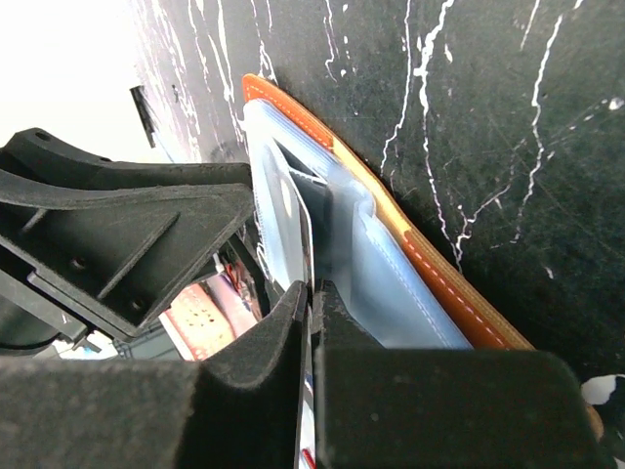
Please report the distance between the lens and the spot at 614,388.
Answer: Close to 3.0 inches.
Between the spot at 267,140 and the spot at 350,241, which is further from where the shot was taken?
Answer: Farther: the spot at 267,140
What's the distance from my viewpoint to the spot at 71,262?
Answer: 7.2 inches, roughly.
